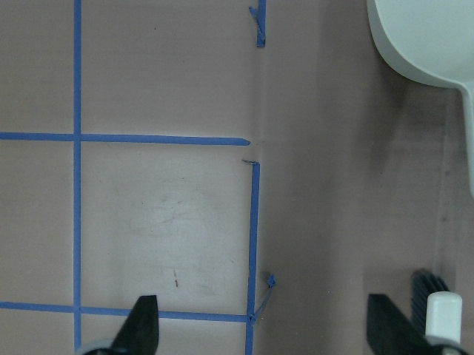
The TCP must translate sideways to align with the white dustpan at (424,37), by 21.7 centimetres right.
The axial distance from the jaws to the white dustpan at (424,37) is 29.5 centimetres.
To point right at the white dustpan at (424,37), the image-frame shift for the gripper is up.
